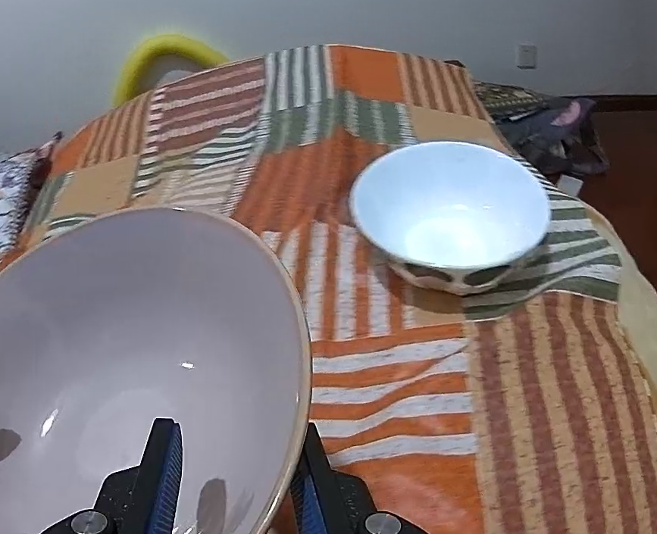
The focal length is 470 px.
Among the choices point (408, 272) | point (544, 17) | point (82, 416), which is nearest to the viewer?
point (82, 416)

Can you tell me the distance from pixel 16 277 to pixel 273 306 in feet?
0.375

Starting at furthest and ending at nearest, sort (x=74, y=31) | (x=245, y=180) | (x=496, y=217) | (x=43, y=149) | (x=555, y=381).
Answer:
(x=74, y=31)
(x=43, y=149)
(x=245, y=180)
(x=496, y=217)
(x=555, y=381)

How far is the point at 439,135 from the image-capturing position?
561mm

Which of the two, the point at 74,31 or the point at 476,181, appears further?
the point at 74,31

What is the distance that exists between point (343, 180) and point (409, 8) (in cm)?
124.7

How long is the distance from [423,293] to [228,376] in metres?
0.208

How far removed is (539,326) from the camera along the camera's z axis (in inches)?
10.71

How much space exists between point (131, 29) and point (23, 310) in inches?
55.22

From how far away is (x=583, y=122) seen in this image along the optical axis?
1258mm

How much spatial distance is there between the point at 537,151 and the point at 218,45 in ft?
3.390

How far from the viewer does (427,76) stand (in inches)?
27.25

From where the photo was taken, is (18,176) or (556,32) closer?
(18,176)

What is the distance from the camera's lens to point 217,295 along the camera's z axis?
14.9 cm

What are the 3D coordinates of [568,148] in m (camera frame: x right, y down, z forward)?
(0.784, -0.390, 1.337)

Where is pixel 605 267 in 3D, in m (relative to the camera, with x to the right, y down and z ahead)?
(0.197, -0.006, 0.289)

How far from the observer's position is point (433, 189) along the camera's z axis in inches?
14.66

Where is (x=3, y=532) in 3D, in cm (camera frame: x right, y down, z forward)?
(-11.0, 9.2, 11.5)

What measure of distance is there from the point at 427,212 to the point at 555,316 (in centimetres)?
13.5

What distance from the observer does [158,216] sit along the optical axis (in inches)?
6.30

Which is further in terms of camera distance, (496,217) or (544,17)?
(544,17)

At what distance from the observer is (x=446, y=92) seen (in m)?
0.665

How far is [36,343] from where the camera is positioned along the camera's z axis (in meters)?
0.161
